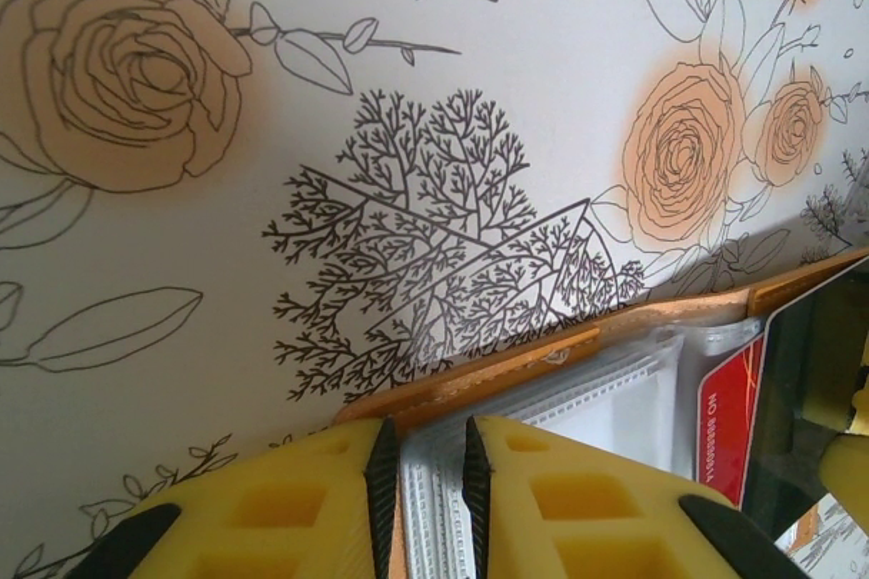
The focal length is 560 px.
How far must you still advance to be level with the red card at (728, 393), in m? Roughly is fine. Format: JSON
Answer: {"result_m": 0.03}
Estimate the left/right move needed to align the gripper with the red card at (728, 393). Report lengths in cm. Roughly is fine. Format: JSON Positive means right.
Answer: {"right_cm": 7}
